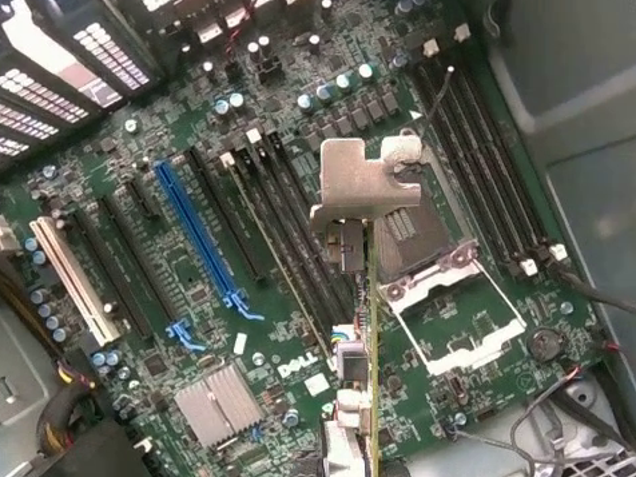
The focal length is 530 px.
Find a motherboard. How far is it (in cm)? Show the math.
Location: (178, 267)
Edge pixels: (192, 56), (423, 450)
Size in the image = √((423 − 192)² + (450 − 56)²) = 457 px
Actual size ≈ 29.2 cm
Distance from the camera = focal length × actual size ÷ size in the image = 530 × 29.2 ÷ 457 = 33.9 cm
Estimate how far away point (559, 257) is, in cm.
32.3
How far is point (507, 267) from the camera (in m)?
0.326
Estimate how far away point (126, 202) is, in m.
0.328
